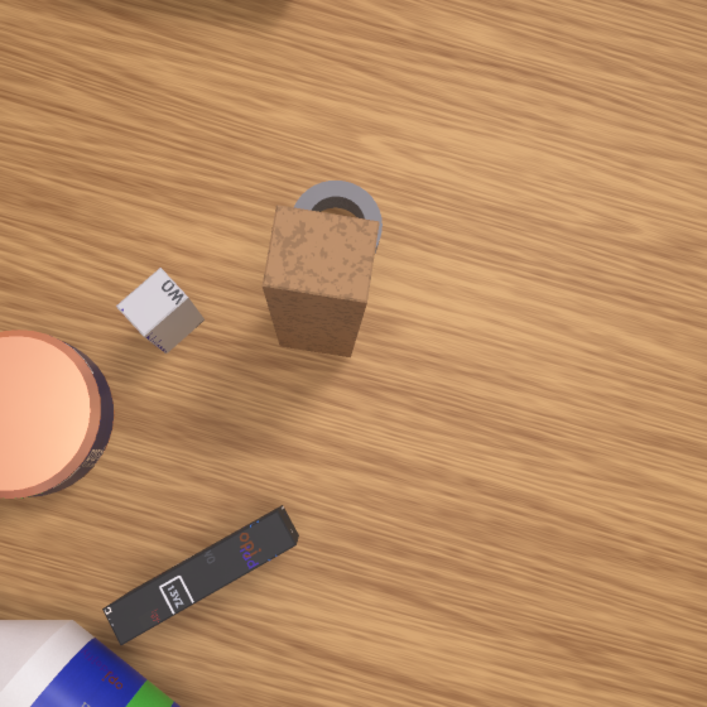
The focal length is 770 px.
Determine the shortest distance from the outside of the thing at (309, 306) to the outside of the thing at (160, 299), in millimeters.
about 43 millimeters
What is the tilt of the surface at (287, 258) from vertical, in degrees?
about 90°
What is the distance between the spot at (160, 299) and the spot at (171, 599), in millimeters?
about 140 millimeters
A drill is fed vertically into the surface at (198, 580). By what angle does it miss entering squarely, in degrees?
about 0°
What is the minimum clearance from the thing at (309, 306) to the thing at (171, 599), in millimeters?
about 85 millimeters
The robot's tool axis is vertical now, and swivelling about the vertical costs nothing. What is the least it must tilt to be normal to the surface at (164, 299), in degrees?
about 0°
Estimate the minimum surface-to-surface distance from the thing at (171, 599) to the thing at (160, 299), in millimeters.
about 103 millimeters
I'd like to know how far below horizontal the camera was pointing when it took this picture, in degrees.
about 81°
